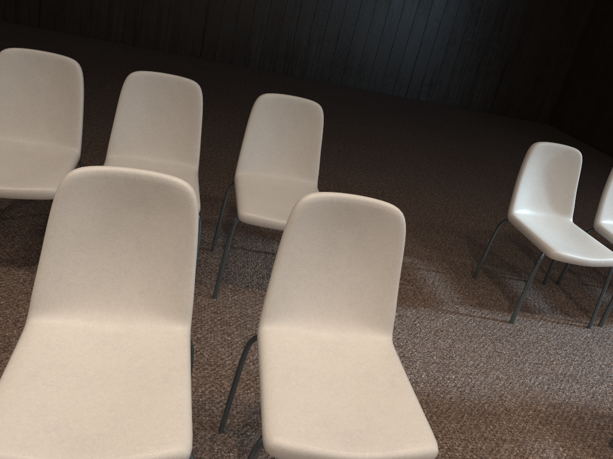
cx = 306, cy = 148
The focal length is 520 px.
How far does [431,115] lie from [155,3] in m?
4.12

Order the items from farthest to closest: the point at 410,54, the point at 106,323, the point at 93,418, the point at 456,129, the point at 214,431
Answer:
1. the point at 410,54
2. the point at 456,129
3. the point at 214,431
4. the point at 106,323
5. the point at 93,418

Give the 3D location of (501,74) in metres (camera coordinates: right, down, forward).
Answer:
(3.13, -1.19, 8.40)

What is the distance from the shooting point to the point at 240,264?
275cm

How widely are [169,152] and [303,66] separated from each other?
5407 millimetres

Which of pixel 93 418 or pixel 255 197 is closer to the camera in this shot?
pixel 93 418

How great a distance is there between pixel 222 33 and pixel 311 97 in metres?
1.71

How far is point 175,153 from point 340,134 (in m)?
3.05

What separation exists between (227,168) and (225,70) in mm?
3485

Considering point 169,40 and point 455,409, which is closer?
point 455,409

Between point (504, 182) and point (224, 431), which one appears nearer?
point (224, 431)

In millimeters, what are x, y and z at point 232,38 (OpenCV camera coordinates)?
(-1056, -1574, 7491)

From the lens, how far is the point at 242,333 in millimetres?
2250

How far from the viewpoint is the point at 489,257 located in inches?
138

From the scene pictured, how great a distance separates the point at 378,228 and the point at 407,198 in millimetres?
2625

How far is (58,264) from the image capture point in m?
1.42

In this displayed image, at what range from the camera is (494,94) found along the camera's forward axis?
335 inches

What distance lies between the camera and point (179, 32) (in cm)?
734

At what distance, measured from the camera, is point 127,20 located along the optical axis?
717cm

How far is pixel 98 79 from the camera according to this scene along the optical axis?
5381mm

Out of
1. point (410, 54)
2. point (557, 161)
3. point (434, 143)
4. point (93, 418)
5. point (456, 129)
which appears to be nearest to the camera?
point (93, 418)

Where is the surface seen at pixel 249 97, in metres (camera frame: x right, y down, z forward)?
(-0.66, -0.59, 6.05)

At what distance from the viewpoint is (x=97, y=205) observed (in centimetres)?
143
